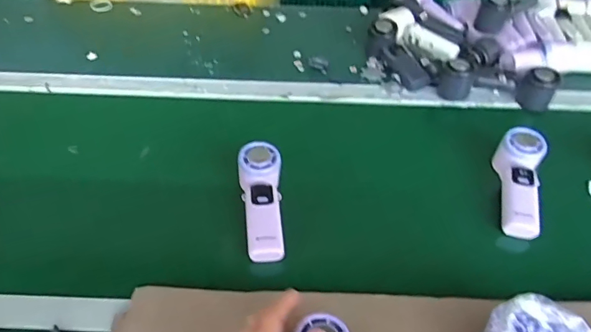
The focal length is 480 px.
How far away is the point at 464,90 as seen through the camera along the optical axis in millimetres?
826

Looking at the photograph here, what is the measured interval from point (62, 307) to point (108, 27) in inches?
24.71

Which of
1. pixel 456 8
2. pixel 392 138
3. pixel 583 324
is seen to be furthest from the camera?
pixel 456 8

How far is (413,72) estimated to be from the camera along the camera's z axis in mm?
847

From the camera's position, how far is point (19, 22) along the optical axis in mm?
940

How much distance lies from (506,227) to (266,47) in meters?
0.536

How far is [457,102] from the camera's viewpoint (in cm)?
83.9

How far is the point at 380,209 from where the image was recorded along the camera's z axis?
0.887 m

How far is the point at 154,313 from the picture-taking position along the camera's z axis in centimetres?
50.0

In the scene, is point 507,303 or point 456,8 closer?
point 507,303

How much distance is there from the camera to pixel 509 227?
632mm

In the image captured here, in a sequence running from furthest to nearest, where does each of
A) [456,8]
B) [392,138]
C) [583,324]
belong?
1. [456,8]
2. [392,138]
3. [583,324]

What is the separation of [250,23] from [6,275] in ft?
2.132

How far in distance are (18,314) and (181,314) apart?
178 mm

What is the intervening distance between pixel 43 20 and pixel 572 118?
99.8cm

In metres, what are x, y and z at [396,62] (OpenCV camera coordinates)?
(0.174, -0.179, 0.871)

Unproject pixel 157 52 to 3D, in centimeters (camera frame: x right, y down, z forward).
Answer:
(-26.0, -20.9, 88.8)

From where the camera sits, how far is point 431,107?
855mm

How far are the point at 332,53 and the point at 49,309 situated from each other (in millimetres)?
653

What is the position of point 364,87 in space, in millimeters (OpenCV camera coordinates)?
(117, -134, 852)

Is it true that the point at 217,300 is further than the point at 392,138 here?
No

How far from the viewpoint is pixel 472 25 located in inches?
36.60
